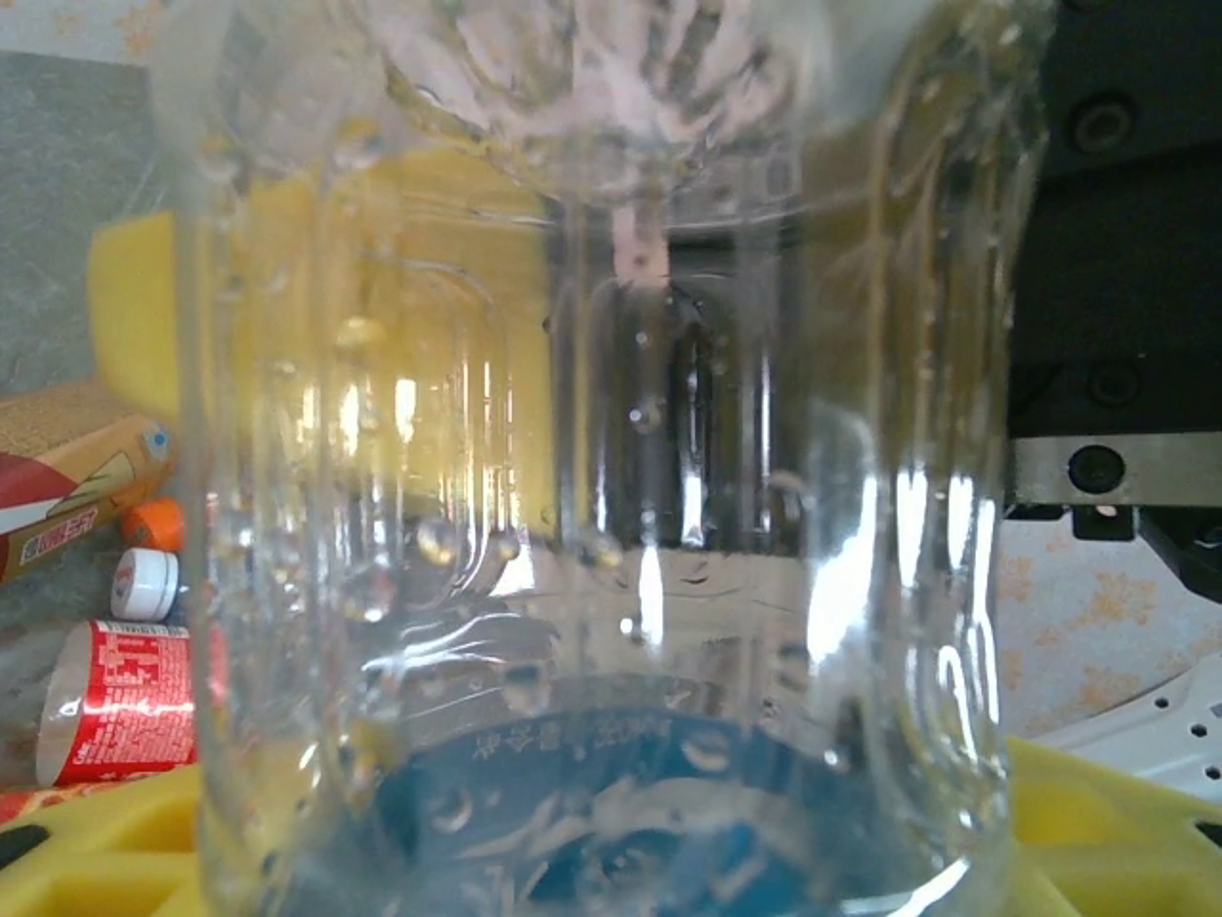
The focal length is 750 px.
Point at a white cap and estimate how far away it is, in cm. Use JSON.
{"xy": [142, 591], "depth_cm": 32.9}
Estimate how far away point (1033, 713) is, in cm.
65.9
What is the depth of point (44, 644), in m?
0.325
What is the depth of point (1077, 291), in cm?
8.8
